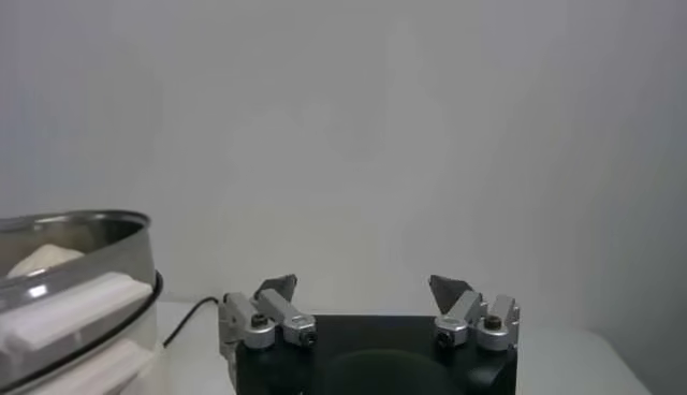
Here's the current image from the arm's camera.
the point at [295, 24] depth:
53 cm
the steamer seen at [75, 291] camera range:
25 cm
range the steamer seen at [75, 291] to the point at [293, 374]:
22 cm
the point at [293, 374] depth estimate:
13 cm
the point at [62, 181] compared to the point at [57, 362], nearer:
the point at [57, 362]
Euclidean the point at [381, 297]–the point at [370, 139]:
26 cm
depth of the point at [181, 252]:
67 cm
